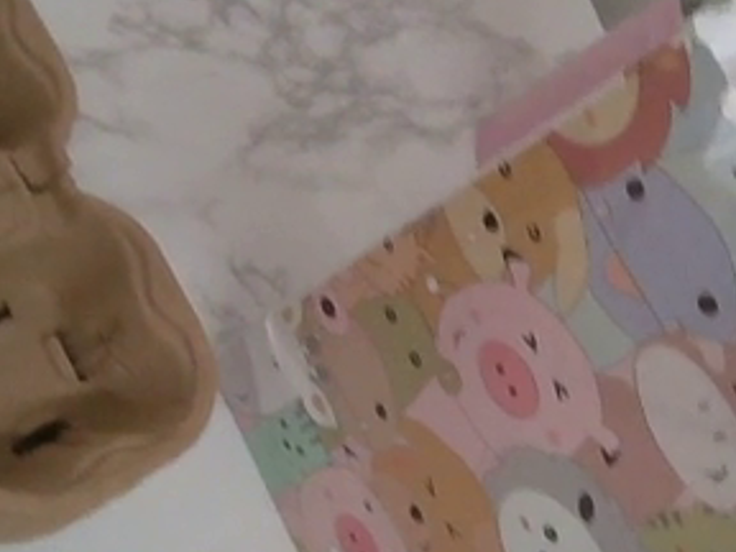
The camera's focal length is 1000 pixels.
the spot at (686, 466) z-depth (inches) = 12
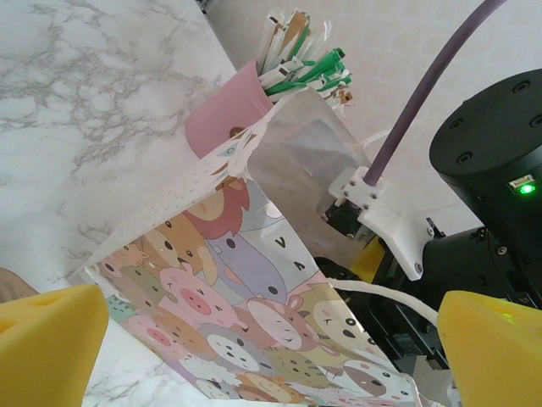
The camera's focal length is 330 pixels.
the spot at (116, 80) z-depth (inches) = 17
